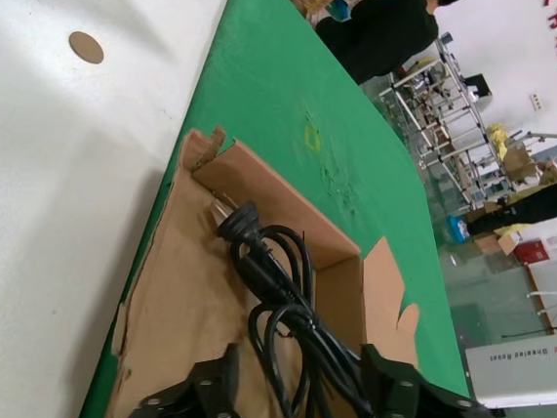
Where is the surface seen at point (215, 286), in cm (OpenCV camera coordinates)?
(-4.7, 5.7, 28.2)

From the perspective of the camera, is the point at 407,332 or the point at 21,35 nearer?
the point at 21,35

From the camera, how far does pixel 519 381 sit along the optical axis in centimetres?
195.2

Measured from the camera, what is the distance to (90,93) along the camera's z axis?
27.1cm

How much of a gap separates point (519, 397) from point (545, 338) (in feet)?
1.106

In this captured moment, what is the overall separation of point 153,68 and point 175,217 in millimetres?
145

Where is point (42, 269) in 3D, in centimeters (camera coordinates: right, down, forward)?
(-12.7, 3.2, 20.2)

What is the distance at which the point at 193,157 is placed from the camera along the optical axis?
0.281 metres

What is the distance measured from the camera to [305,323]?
10.78 inches

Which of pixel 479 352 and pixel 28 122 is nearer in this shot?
pixel 28 122

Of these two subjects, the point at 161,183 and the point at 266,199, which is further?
the point at 266,199

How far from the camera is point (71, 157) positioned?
241 mm

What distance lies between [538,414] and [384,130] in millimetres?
4644

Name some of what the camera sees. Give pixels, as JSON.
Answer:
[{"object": "cable", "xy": [268, 262]}]

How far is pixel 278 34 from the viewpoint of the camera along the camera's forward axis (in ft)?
1.834

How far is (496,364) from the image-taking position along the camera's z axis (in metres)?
2.057

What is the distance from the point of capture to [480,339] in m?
3.562

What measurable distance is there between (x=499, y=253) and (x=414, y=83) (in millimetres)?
2782
